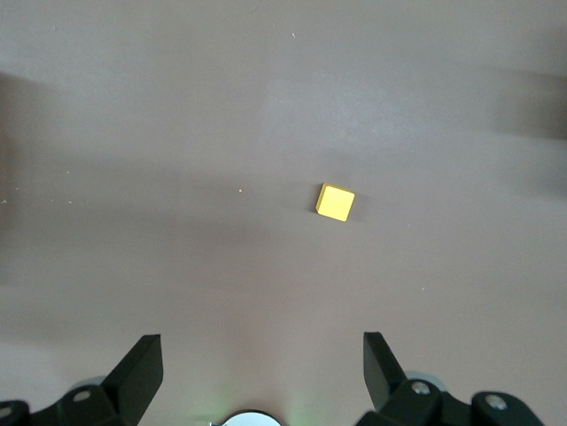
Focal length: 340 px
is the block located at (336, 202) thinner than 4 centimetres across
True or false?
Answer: false
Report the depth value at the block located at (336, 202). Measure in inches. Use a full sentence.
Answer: From where the picture was taken, the block located at (336, 202) is about 22.7 inches away.
